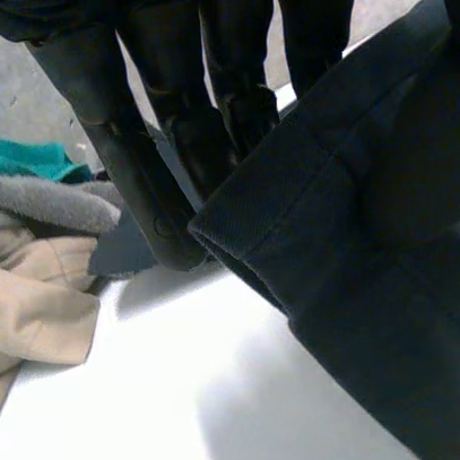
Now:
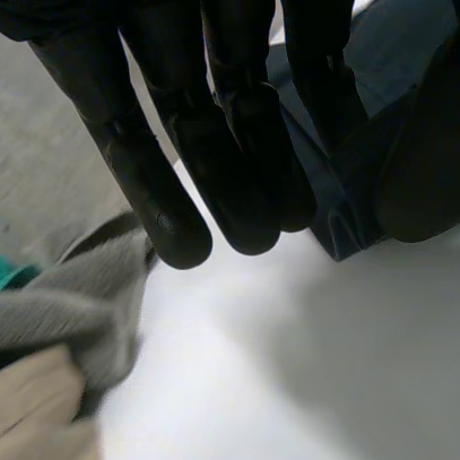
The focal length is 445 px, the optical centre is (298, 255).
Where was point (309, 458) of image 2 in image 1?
[228, 362]
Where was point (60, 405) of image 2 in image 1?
[82, 277]
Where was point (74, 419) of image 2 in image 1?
[85, 291]
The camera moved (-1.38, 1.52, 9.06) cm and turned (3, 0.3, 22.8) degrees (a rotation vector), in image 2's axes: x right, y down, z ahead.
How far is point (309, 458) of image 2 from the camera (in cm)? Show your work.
Match in image 1: (228, 362)
Lens distortion: small
With the camera's turn undone = (228, 362) rotated by (-3, -0.3, -22.8) degrees = (277, 406)
Disparity in y = 406 − 458 = -52 px
Pixels from centre = 406 − 255 = 151 px
Depth = (focal length × move down − pixels from centre × move ahead) ÷ disparity = (445 × 1.52 − 151 × 9.06) ÷ (-52) = (676.4 − 1368.06) ÷ (-52) = -691.66 ÷ (-52) = 13.3 cm
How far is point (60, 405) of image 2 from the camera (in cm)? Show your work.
Match in image 1: (82, 277)
Lens distortion: small
With the camera's turn undone = (82, 277) rotated by (-3, -0.3, -22.8) degrees = (108, 383)
Disparity in x = 108 − 60 = 48 px
Pixels from centre = 108 − 298 = -190 px
Depth = (focal length × move right − pixels from centre × move ahead) ÷ disparity = (445 × (-1.38) − (-190) × 9.06) ÷ 48 = (-614.1 − (-1721.4)) ÷ 48 = 1107.3 ÷ 48 = 23.1 cm
